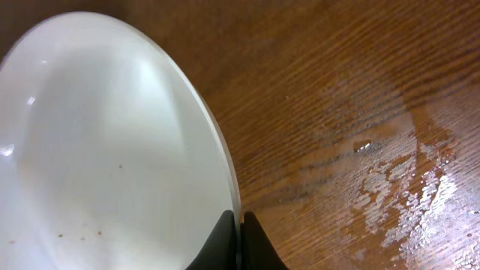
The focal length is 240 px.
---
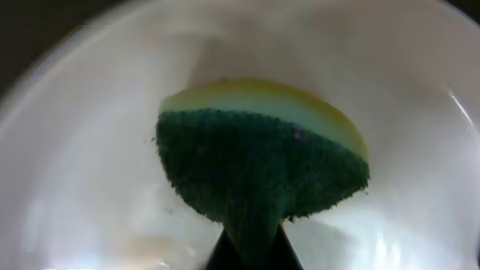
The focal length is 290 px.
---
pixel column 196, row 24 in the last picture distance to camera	0.09 metres
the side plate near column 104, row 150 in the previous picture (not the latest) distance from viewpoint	0.14 metres
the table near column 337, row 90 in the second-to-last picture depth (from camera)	0.15 metres
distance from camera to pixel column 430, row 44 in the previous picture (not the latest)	0.14 metres
